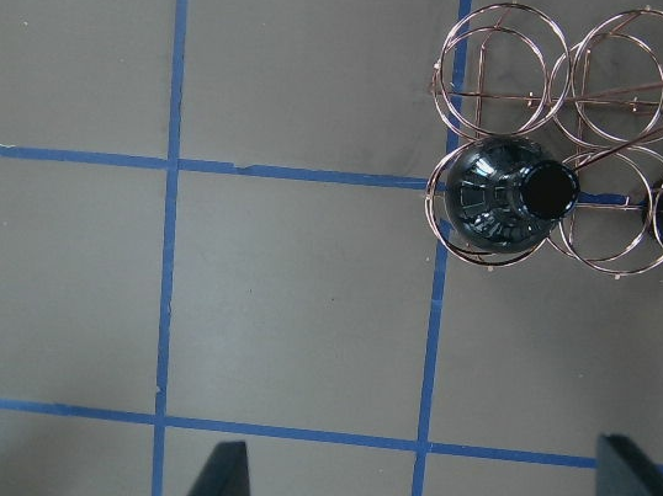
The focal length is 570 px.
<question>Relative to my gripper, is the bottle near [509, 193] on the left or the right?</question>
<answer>Right</answer>
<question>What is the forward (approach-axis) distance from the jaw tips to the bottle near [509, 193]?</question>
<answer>Approximately 0.111 m</answer>
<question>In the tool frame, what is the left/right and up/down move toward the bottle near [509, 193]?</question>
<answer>Right 0.049 m, up 0.070 m</answer>
